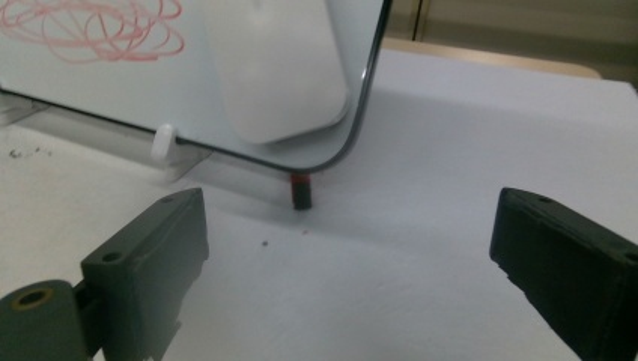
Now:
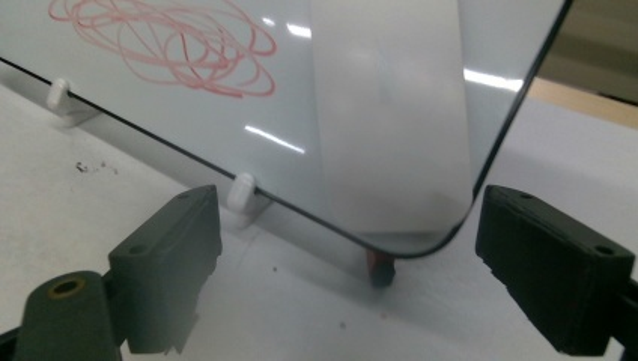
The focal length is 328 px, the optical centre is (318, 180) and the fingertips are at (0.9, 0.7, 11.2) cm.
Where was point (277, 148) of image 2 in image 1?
[192, 97]
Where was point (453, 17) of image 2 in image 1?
out of view
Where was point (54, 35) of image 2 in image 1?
out of view
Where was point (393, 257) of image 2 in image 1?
[308, 180]
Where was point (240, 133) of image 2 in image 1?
[159, 91]
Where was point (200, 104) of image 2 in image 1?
[121, 73]
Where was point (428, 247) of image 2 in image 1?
[333, 154]
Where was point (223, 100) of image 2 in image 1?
[141, 65]
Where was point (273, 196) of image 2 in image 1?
[193, 142]
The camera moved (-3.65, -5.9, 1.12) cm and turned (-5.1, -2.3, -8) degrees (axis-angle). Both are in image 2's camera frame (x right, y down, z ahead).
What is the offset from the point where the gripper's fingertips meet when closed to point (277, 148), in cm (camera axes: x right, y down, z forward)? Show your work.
In image 1: (192, 97)
Lens distortion: small
Corrected for the turn = (192, 97) rotated by (5.1, 2.3, 8) degrees = (218, 50)
Parallax in y = 50 - 148 = -98 px
Pixels from centre = 50 - 180 = -130 px
Depth = (focal length * move down - pixels from centre * move ahead) / parallax = (328 * (-5.9) - (-130) * 1.12) / (-98) = (-1935.2 - (-145.6)) / (-98) = -1789.6 / (-98) = 18.3 cm
Right of the camera = (x - centre x) * depth / focal length = (277 - 318) * 18.3 / 328 = -2.3 cm
Down from the camera = (y - centre y) * depth / focal length = (148 - 180) * 18.3 / 328 = -1.8 cm
Offset = (right, down, depth) - fingertips = (-2.3, -1.8, 18.3) - (0.9, 0.7, 11.2) = (-3.2, -2.5, 7.1) cm
If I closed now, would that point be between the fingertips? no
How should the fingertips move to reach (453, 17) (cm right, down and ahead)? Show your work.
In image 1: out of view, so can't triangulate
Estimated depth: about 14.2 cm
Right of the camera = (x - centre x) * depth / focal length = (453 - 318) * 14.2 / 328 = 5.8 cm
Down from the camera = (y - centre y) * depth / focal length = (17 - 180) * 14.2 / 328 = -7.1 cm
Offset = (right, down, depth) - fingertips = (5.8, -7.1, 14.2) - (0.9, 0.7, 11.2) = (4.9, -7.8, 3.0) cm
If I closed now, would that point be between the fingertips? no
